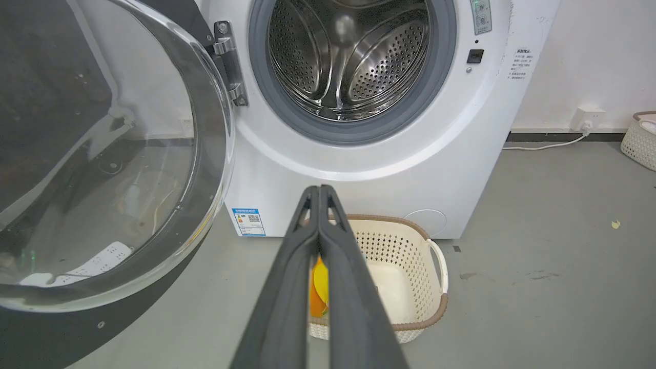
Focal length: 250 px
Question: Pick the farther one: point column 145, row 204 or point column 529, row 294.
Answer: point column 529, row 294

Question: Pick the farther one: point column 555, row 193 or point column 238, row 250.
Answer: point column 555, row 193

Question: Pick the farther one: point column 544, row 137 or point column 493, row 337.
Answer: point column 544, row 137

Question: Depth of point column 372, row 122 from the viewer (centimeters)? No need to be exact. Leave out the unit.
Answer: 50

Question: If you stretched a string from point column 544, row 137 straight to point column 493, row 337, how long would it be (centimeters)? No need to be exact. Leave out the unit.
Answer: 94

Question: Can you measure point column 145, row 204 to point column 529, row 294 (centimeters)? No need to be exact. Leave out the unit.
Answer: 80

